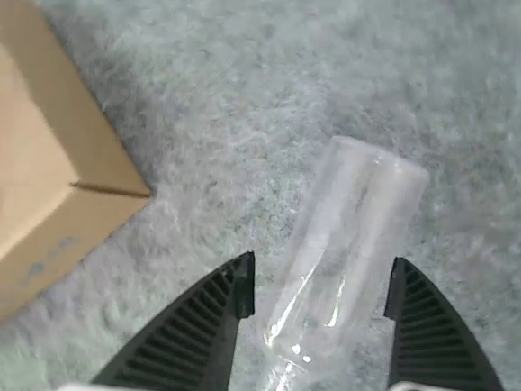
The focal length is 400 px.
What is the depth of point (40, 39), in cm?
24.2
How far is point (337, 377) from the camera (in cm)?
18.5
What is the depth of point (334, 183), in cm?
18.8
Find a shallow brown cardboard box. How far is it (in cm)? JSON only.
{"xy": [70, 183], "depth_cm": 17.1}
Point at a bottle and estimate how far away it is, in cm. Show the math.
Pixel: (361, 205)
Edges: (284, 261), (376, 299)
Apparent size = √((376 − 284)² + (299 − 261)²) = 100 px
Real size ≈ 4.6 cm
Depth = focal length × real size / apparent size = 400 × 4.6 / 100 = 18.4 cm
